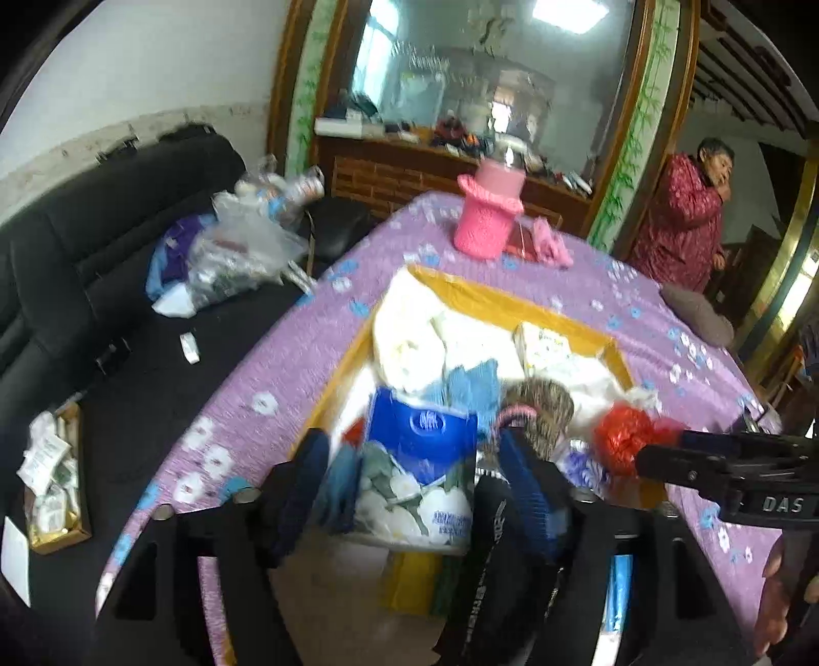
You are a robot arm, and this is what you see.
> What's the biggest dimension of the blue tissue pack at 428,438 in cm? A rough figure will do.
5 cm
